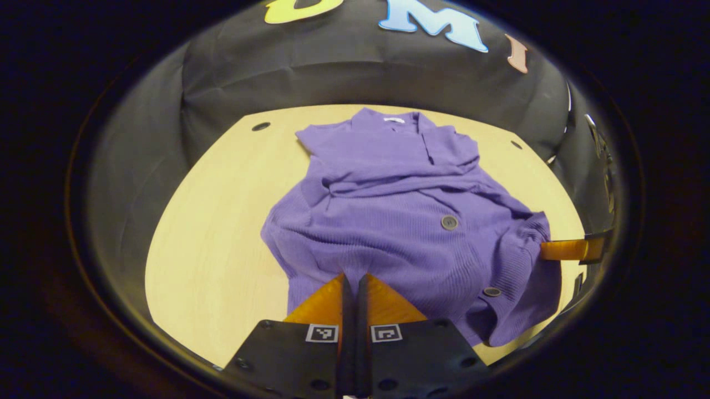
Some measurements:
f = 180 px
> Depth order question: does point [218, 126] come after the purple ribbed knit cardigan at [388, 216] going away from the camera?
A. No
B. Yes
B.
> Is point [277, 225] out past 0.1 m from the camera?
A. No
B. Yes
B.
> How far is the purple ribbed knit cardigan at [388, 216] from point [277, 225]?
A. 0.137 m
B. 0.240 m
A.
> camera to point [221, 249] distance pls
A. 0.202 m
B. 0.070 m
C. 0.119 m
A.
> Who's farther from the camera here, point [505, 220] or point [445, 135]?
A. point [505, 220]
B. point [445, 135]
B.
